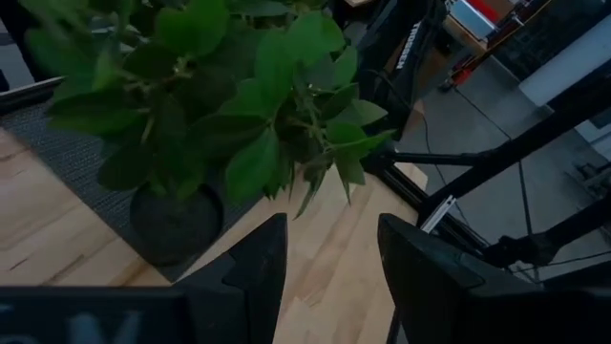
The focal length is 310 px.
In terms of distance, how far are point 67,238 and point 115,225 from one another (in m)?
0.057

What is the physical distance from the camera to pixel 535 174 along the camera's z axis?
438.1 centimetres

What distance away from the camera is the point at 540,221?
11.654ft

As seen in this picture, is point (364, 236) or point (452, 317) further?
point (364, 236)

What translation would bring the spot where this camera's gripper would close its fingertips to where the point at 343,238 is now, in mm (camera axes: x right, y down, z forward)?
(67, 118, 561)

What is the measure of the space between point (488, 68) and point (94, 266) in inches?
280.40

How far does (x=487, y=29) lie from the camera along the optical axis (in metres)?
2.063

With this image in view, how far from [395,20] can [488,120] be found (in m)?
4.925

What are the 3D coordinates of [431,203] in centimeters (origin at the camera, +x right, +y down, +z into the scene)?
(33.7, 7.7, 84.3)

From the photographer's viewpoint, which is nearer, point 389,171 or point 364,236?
point 364,236

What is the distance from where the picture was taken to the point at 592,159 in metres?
5.252

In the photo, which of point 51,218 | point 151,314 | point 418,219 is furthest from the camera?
point 418,219

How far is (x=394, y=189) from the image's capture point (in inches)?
34.41

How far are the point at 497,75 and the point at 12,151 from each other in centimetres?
717.0

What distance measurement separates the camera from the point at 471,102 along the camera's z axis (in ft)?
15.741

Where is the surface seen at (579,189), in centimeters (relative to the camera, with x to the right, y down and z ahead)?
(449.2, 24.5, 505.8)

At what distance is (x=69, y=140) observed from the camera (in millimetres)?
479

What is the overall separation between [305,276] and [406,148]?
2.553m

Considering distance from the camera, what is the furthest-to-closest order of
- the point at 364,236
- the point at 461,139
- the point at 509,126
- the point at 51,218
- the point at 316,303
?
the point at 509,126, the point at 461,139, the point at 364,236, the point at 316,303, the point at 51,218

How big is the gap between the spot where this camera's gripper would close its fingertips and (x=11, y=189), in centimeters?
50.2

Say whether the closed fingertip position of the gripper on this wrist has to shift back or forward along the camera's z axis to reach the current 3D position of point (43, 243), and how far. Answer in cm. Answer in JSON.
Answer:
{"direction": "forward", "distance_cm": 28.4}

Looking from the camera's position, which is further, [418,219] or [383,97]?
[418,219]

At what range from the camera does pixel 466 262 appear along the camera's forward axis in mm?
69

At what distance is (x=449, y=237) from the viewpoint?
0.871 metres

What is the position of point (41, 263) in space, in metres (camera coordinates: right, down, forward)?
(-0.332, 0.110, 0.382)

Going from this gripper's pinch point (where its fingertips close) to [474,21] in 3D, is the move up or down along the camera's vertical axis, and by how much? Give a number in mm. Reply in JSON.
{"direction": "up", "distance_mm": 1053}

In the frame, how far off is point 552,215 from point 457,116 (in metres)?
1.702
